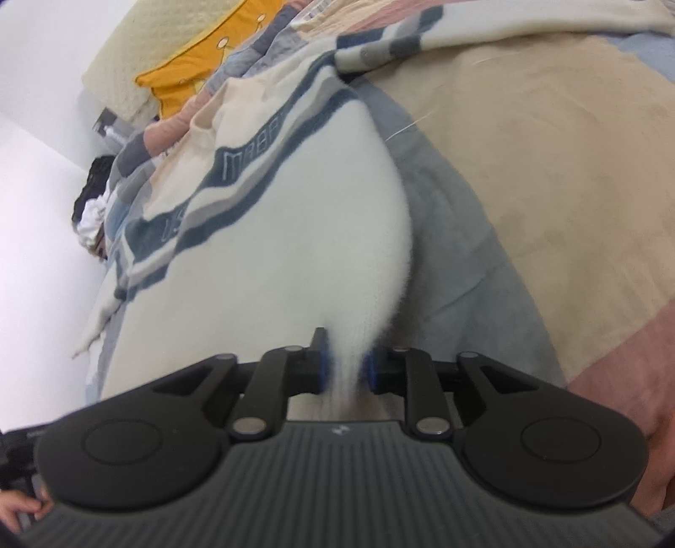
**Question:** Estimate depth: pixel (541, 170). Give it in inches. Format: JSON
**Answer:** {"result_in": 6.9}

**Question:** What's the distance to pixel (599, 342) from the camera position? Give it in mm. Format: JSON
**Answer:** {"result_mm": 118}

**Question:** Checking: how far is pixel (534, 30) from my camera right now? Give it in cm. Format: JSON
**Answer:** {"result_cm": 21.6}

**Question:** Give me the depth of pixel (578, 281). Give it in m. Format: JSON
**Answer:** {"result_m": 0.137}

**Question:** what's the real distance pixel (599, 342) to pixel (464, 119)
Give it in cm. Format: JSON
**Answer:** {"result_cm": 20.1}

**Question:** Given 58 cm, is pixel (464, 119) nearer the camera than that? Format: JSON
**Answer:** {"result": true}

